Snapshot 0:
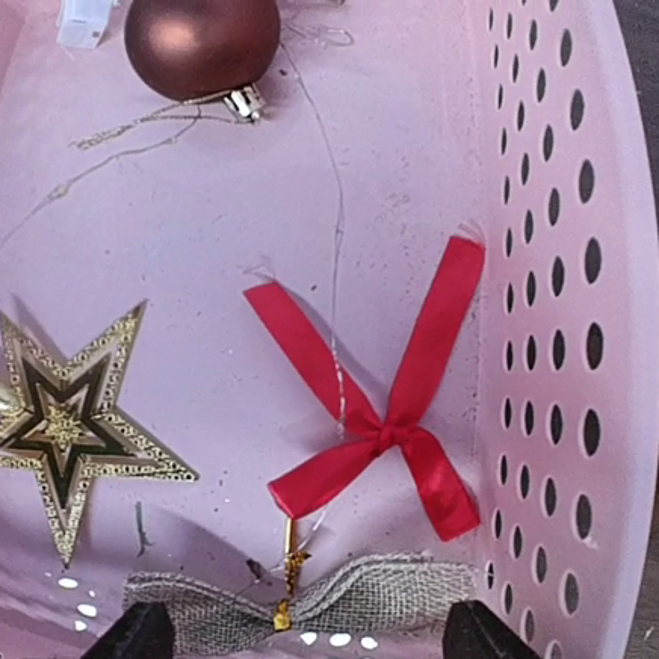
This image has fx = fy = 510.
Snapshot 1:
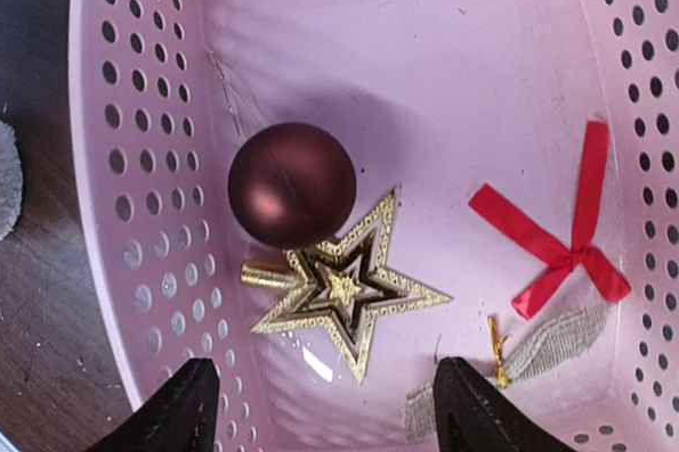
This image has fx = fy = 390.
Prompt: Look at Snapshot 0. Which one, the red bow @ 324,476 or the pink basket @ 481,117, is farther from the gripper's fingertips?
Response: The pink basket.

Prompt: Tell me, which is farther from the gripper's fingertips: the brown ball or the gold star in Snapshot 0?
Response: The brown ball.

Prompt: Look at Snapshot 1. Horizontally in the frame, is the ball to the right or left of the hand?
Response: Left.

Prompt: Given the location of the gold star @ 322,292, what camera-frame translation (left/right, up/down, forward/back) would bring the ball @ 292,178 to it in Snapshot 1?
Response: Right 1.0 cm / down 5.0 cm / forward 3.7 cm.

